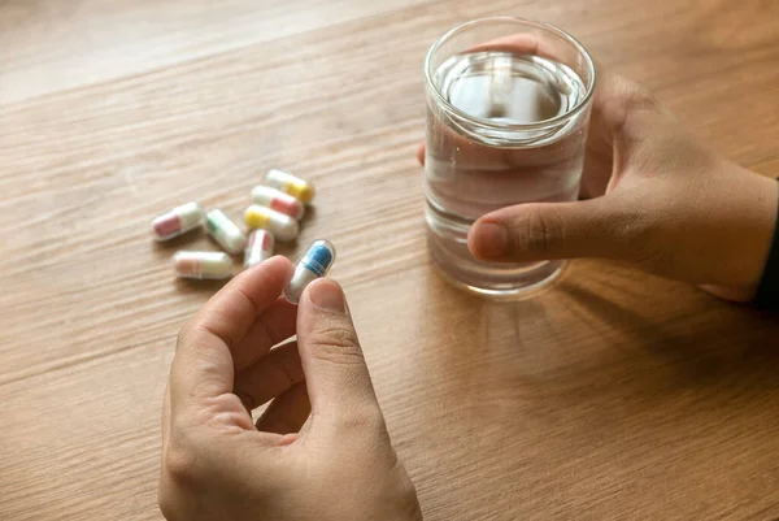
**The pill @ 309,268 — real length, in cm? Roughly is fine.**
2

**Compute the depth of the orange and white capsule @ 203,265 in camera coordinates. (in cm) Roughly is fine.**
47

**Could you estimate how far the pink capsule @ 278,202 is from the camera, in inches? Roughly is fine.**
19

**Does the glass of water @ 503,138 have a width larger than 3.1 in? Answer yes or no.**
No.

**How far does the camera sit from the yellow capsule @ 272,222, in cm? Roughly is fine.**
48

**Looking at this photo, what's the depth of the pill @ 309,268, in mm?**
413

